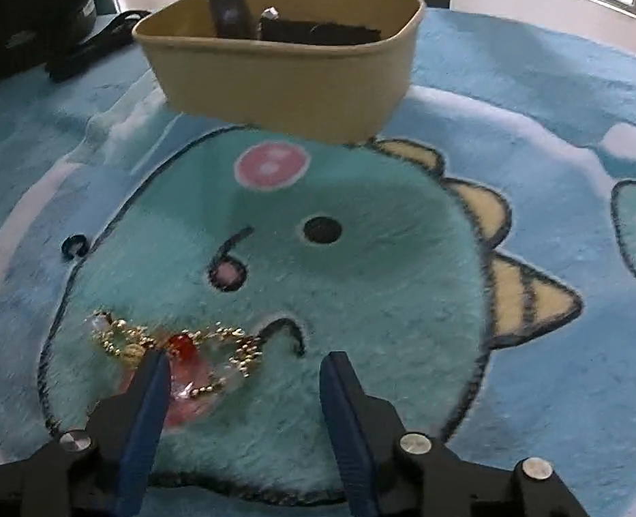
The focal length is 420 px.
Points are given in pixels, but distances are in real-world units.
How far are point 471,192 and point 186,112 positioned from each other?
0.17 m

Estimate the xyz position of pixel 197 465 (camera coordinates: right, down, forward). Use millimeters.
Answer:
(-34, 63, 112)

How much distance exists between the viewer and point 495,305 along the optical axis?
143 millimetres

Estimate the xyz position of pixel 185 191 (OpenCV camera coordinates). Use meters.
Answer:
(-0.061, -0.032, 0.188)

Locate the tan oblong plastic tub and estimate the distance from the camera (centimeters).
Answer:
(285, 72), 17.8 centimeters

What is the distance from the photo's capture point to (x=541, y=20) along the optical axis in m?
1.39

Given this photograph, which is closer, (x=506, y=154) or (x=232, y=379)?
(x=232, y=379)

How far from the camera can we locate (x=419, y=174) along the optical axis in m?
0.19

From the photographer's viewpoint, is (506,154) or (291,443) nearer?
(291,443)

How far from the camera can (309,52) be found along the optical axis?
164mm

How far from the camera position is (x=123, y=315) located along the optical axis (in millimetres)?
146

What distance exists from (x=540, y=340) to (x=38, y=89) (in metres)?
0.39

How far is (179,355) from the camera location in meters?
0.14

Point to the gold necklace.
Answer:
(183, 352)

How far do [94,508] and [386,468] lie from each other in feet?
0.18

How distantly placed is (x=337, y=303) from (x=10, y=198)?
19.6cm

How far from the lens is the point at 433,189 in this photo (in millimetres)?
181

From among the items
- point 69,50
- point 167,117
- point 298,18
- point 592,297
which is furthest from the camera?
point 69,50

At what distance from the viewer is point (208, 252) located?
0.17 metres
